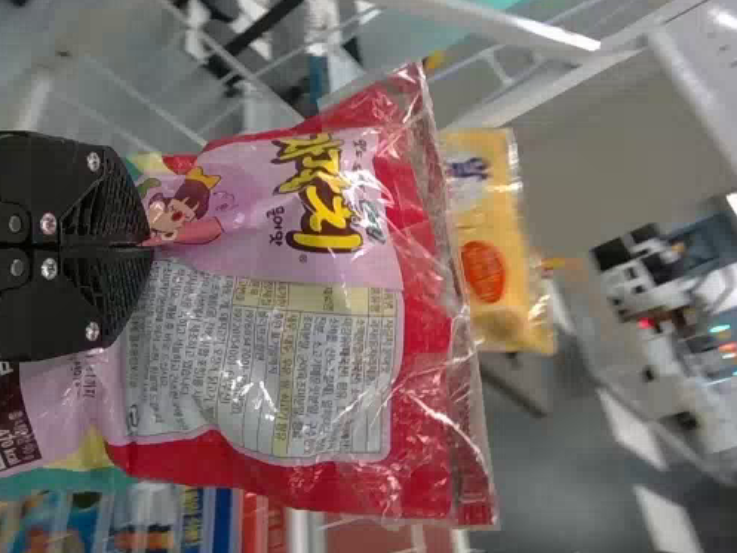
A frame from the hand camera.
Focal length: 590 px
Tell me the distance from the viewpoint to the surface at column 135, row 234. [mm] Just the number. 160
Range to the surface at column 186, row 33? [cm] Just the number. 241.5
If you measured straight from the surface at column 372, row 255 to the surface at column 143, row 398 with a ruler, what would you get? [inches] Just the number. 3.0
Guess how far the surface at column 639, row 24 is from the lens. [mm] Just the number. 420
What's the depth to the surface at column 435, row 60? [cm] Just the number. 243.6
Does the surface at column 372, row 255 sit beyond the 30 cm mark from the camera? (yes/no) No
